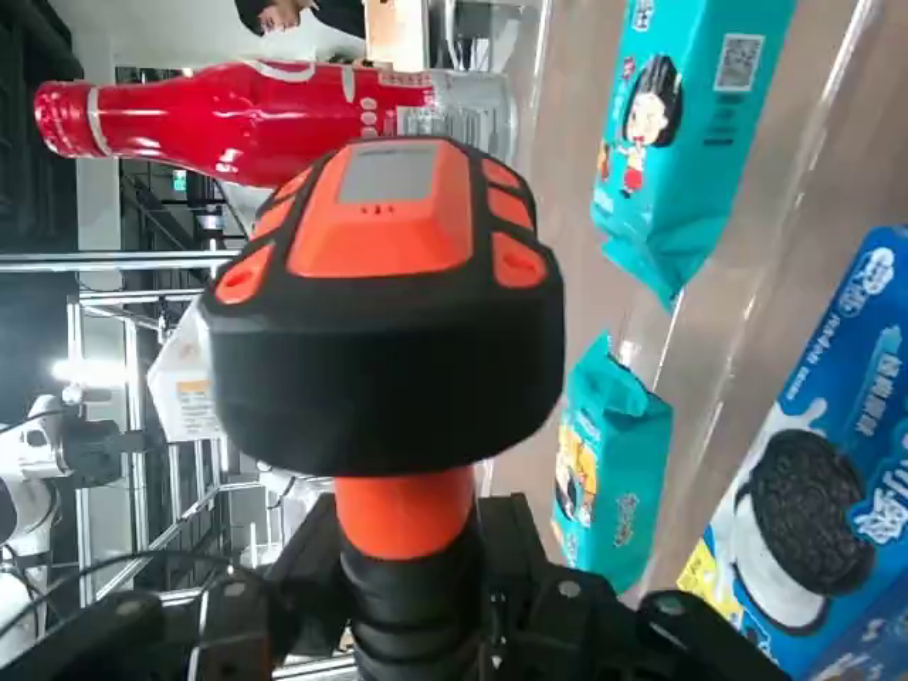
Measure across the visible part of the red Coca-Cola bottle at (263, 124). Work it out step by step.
Real size ≈ 18.5 cm
Opposite edges: (39, 124), (514, 124)
Apparent size = 514 − 39 = 475 px
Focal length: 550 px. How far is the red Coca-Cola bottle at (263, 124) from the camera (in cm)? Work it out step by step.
Depth = focal length × real size ÷ apparent size = 550 × 18.5 ÷ 475 = 21.4 cm
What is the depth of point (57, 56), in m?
4.35
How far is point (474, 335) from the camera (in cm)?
7.2
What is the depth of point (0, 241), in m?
3.85
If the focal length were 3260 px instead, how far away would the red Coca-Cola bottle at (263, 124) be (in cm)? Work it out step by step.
Depth = focal length × real size ÷ apparent size = 3260 × 18.5 ÷ 475 = 127.0 cm
